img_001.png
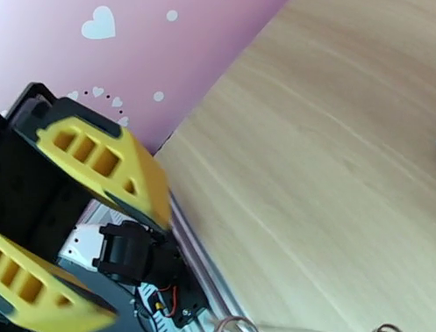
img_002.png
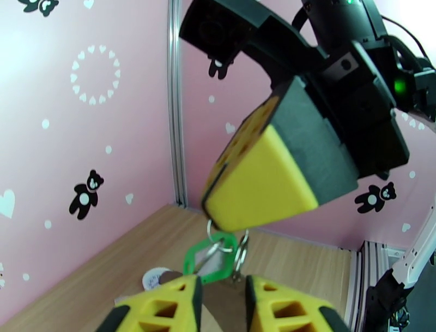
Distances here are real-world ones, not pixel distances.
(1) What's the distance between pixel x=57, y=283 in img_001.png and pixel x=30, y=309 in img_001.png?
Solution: Approximately 1.5cm.
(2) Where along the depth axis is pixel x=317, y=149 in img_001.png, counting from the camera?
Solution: Approximately 51.2cm.
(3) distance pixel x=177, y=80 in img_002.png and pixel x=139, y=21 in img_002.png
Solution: Approximately 27.5cm.
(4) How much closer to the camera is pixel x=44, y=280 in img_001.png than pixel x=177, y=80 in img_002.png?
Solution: 66.2cm.
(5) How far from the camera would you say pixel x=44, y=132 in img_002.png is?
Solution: Approximately 41.4cm.
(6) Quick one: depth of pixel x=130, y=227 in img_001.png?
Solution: Approximately 50.3cm.
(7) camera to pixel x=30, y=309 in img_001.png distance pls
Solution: Approximately 11.2cm.
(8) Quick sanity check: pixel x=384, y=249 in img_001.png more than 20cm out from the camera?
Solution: Yes.
